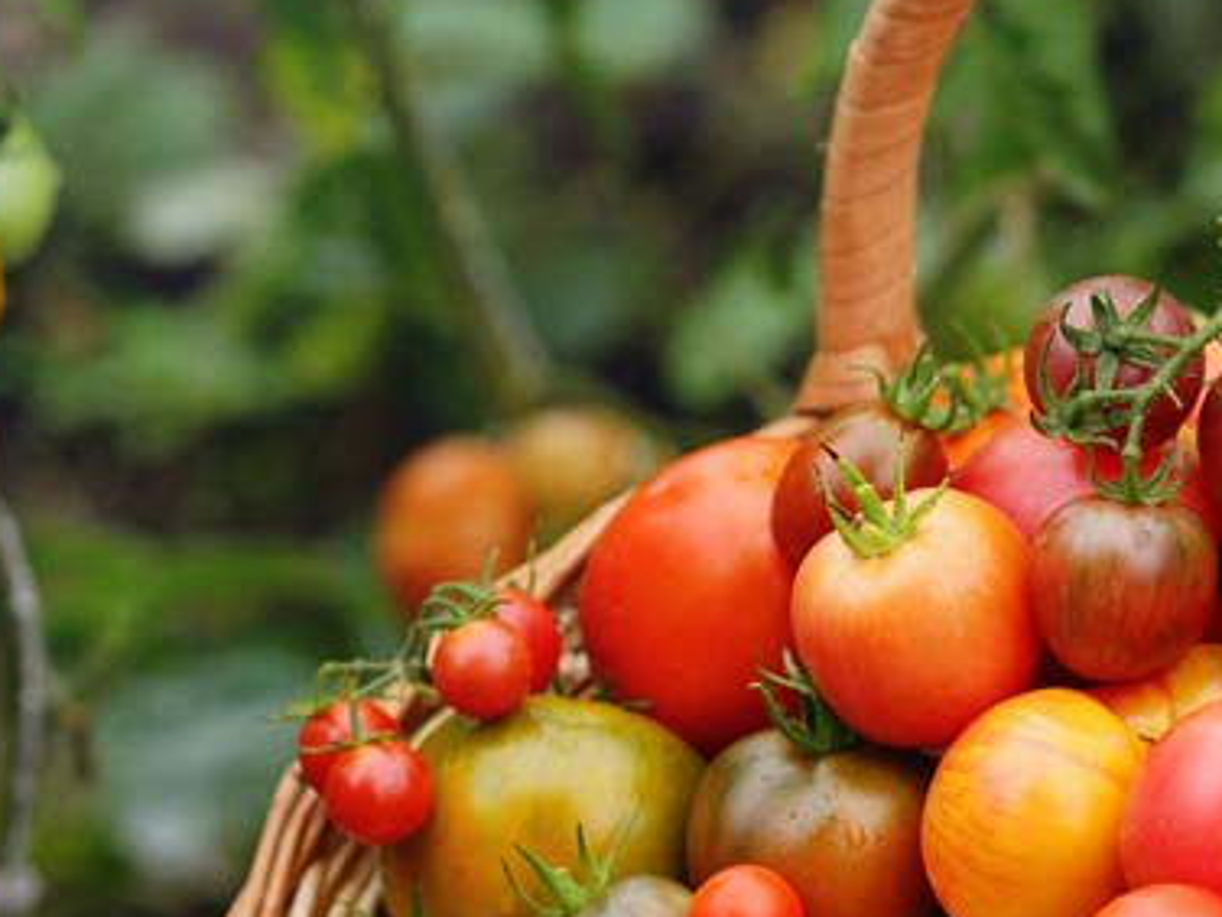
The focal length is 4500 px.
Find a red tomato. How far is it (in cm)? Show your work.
Pixel: (693, 590)
Edge pixels: (671, 730), (716, 443)
Size in the image = sqrt((716 - 671)^2 + (730 - 443)^2) = 291 px
Physical size ≈ 7.2 cm
Distance = focal length * physical size / size in the image = 4500 * 7.2 / 291 = 111.3 cm
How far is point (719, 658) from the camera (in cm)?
111.7
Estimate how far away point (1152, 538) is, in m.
1.02
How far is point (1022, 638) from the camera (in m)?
1.04
